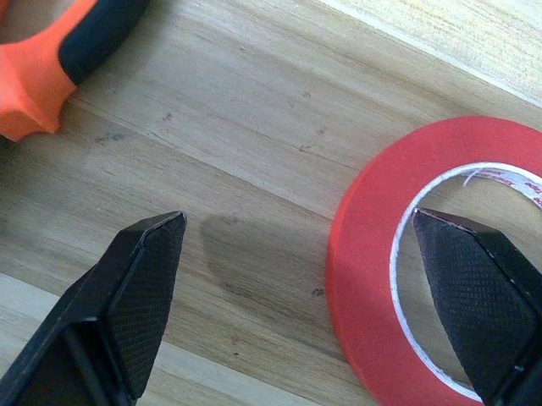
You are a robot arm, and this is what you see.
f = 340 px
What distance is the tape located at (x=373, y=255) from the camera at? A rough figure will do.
approximately 10 cm
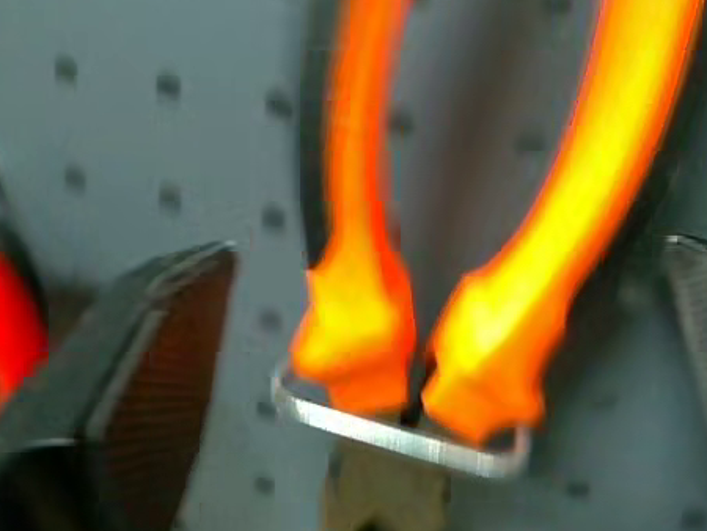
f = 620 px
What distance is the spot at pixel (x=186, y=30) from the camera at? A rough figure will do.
approximately 13 cm
